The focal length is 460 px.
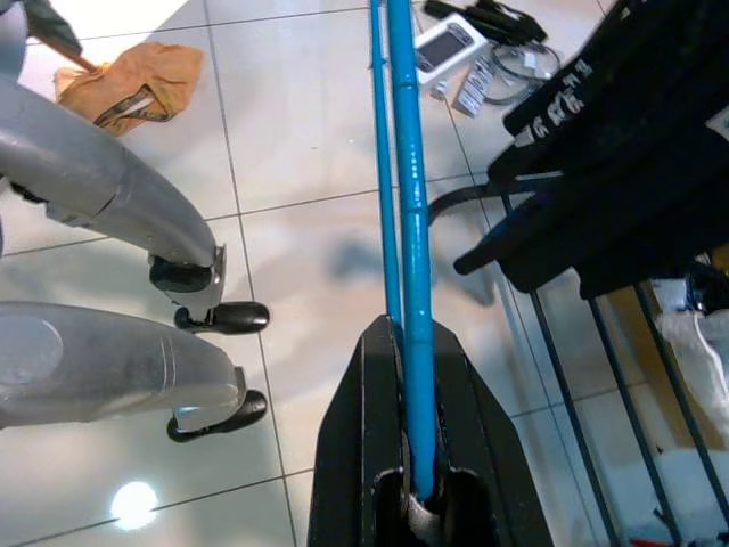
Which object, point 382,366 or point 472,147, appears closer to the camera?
point 382,366

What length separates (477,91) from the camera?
3.645 ft

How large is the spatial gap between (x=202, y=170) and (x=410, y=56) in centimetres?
101.2

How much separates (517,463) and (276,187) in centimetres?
98.1

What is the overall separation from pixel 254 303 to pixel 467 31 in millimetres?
825

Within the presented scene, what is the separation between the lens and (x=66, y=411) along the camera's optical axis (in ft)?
1.13

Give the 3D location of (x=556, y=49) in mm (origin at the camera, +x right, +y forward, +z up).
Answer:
(490, 1175, 551)

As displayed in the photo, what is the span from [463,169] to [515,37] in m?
0.39

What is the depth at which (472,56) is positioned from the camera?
1.12m

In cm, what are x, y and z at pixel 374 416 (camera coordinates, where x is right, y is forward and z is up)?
(0.2, 7.2, -2.3)

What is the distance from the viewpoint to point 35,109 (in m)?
0.37

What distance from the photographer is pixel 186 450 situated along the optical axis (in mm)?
803

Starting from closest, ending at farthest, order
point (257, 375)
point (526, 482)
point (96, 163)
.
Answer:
point (526, 482) → point (96, 163) → point (257, 375)

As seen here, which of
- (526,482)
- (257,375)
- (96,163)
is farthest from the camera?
(257,375)

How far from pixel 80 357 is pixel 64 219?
174 mm

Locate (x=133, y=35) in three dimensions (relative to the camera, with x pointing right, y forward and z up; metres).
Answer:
(-0.548, 1.108, 0.551)

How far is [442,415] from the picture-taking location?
0.07 meters

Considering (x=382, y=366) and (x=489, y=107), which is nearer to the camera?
(x=382, y=366)

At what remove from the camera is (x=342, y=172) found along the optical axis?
40.33 inches

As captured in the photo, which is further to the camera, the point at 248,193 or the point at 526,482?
the point at 248,193

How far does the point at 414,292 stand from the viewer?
6.9cm

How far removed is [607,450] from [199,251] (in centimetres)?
79.9

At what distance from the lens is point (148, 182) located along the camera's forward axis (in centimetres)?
45.8
